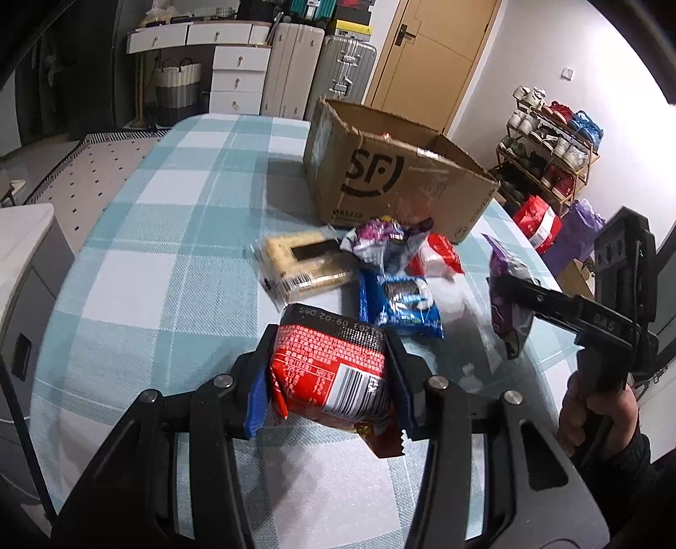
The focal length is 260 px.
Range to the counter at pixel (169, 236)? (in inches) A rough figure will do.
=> Approx. 9 in.
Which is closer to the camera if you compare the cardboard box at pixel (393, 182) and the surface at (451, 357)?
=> The surface at (451, 357).
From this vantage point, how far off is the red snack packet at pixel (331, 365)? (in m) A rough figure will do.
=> Approx. 0.09 m.
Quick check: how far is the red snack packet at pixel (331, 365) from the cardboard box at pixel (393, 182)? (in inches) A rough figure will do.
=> Approx. 9 in.
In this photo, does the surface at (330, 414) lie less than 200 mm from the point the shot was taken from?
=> Yes.
